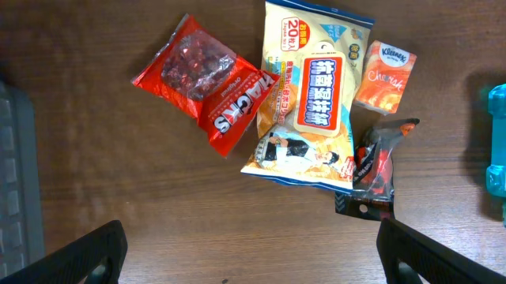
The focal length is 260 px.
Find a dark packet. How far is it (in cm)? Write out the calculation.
Pixel: (368, 204)
Edges: (361, 218), (386, 122)
Size in the image = sqrt((386 - 361)^2 + (218 - 122)^2) = 99 px
True size ≈ 12.1 cm
Distance from the camera = focal length * true size / size in the image = 260 * 12.1 / 99 = 31.8 cm
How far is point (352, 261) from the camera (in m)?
0.333
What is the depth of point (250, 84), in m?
0.297
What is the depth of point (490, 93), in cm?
31.5
